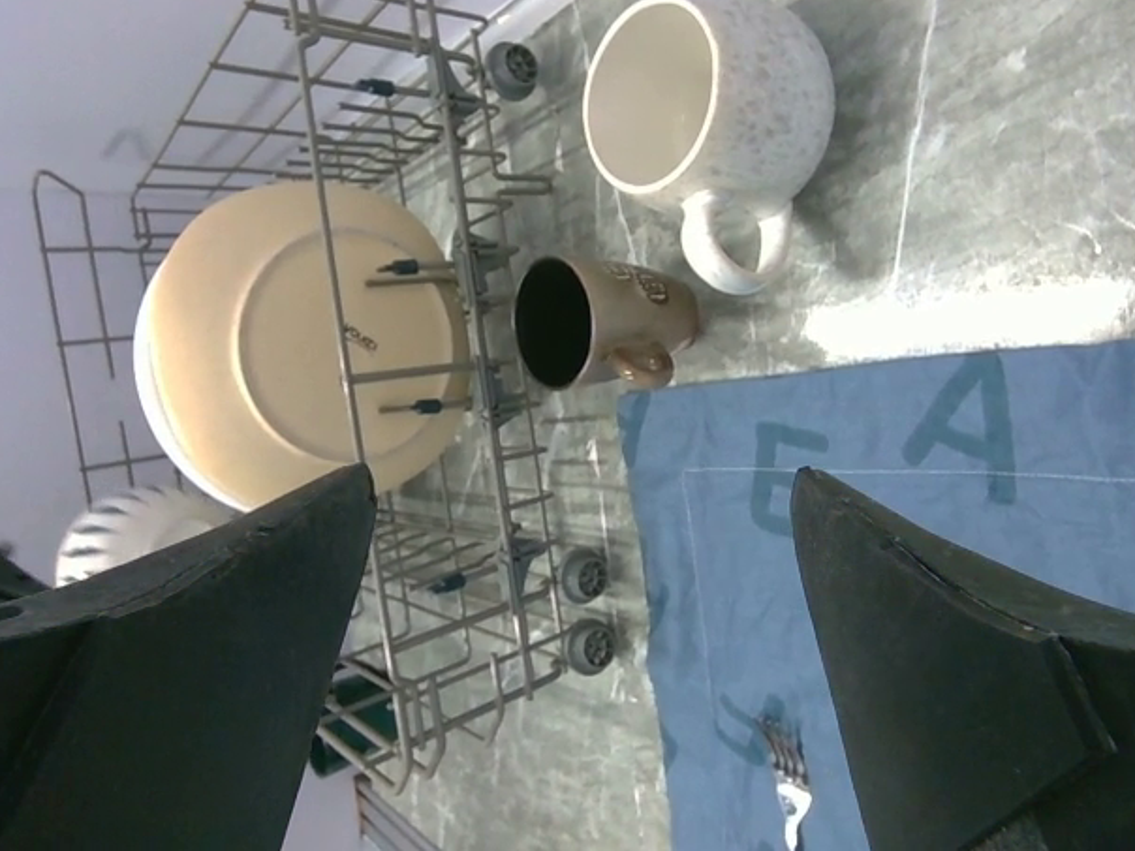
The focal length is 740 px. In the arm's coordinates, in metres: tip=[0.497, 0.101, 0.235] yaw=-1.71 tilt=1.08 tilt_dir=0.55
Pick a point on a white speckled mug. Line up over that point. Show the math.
White speckled mug: pixel (675, 117)
Spot straight below the gripper: (1016, 403)
Gap right in the image ≈ -0.134 m
Gap up in the image ≈ 0.123 m
Image right, in the arm's axes = (cos(yaw), sin(yaw)) = (cos(-1.71), sin(-1.71)) = (-0.139, -0.990)
Image up, in the arm's axes = (-sin(yaw), cos(yaw)) = (0.990, -0.139)
Move = gap right × image right + gap up × image up = -0.134 × (-0.139, -0.990) + 0.123 × (0.990, -0.139) = (0.140, 0.116) m
Target = tip + move = (0.497, 0.101) + (0.140, 0.116) = (0.637, 0.217) m
Distance to move = √(0.140² + 0.116²) = 0.182 m
Lined up to begin with (within 0.02 m)? 0.182 ≥ 0.02, so no
